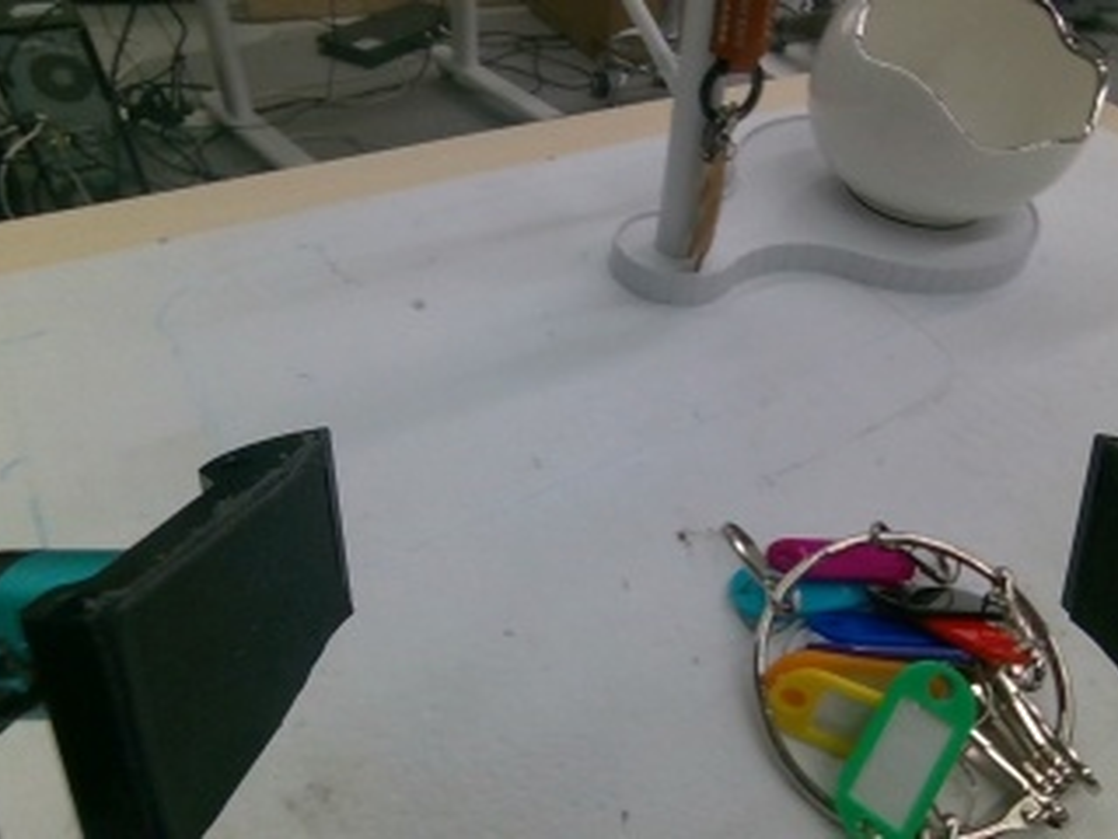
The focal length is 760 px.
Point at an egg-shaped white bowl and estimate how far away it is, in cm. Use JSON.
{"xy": [955, 82], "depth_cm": 40.7}
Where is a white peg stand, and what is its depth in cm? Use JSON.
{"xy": [794, 225], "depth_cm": 37.2}
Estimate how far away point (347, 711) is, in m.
0.200
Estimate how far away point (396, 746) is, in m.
0.195
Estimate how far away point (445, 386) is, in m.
0.290
